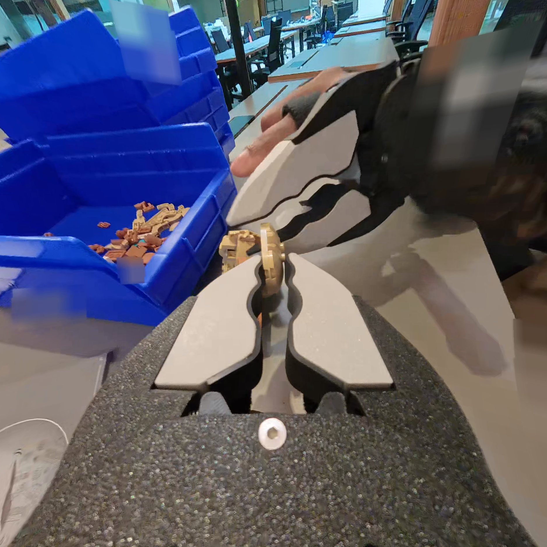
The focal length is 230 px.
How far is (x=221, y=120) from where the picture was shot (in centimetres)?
43.1

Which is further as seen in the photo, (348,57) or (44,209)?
(348,57)

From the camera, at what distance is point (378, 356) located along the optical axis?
0.070 meters

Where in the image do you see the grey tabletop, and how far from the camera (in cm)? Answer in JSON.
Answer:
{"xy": [418, 282], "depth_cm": 23.7}

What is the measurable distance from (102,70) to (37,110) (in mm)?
137

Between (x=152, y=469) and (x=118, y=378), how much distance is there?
29 mm

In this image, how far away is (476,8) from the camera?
1.014 metres

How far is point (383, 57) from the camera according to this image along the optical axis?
4.470ft

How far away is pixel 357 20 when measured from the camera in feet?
13.815

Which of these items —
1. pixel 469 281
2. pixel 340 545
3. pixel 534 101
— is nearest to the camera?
pixel 340 545

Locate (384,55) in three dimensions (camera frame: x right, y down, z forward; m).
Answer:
(0.679, -1.338, 1.430)

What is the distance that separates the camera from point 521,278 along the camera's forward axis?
0.826ft

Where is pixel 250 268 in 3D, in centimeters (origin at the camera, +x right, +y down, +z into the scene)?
(-1.1, -0.3, 11.2)

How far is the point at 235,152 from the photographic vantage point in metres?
0.548

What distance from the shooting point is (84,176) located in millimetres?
354

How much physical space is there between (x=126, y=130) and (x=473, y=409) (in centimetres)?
44.8

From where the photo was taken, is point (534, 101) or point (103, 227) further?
point (103, 227)

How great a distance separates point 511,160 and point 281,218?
241 mm
